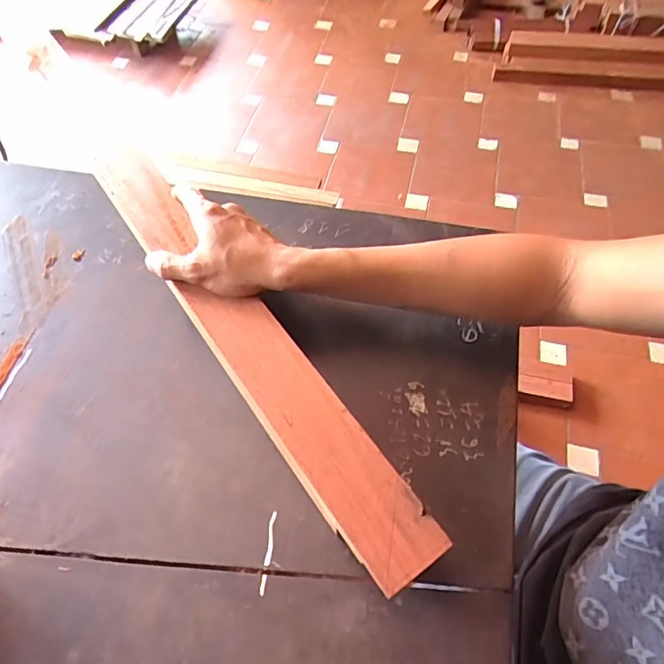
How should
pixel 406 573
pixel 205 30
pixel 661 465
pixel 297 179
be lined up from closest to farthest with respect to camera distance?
pixel 406 573 → pixel 661 465 → pixel 297 179 → pixel 205 30

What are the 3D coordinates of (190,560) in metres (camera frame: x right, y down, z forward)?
(-0.107, 0.173, 0.381)

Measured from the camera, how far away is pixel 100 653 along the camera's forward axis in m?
0.349

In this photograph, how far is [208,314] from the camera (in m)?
0.435

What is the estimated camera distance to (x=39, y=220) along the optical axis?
1.865 ft

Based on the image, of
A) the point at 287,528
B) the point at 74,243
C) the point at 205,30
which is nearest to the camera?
the point at 287,528

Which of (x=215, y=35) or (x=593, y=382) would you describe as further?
(x=215, y=35)

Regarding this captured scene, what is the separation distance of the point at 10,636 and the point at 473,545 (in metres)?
0.342

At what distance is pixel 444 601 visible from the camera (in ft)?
1.195

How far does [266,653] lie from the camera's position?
0.345 meters

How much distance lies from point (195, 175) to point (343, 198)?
533 mm

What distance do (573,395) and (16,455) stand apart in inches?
51.34

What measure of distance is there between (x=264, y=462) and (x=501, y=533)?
0.196 m

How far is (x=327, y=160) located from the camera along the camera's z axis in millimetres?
1920

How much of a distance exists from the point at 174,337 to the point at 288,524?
0.672 feet

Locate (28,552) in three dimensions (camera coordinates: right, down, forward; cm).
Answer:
(-23.2, 16.9, 38.5)

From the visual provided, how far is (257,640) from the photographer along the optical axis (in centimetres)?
35.0

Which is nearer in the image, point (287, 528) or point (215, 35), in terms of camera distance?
point (287, 528)

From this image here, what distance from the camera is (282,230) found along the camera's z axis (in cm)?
56.0

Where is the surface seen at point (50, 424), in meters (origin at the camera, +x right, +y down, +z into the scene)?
(-0.246, 0.081, 0.439)

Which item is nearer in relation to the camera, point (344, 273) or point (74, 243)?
point (344, 273)

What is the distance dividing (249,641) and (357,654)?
7.5 centimetres

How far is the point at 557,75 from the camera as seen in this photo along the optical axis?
8.119ft
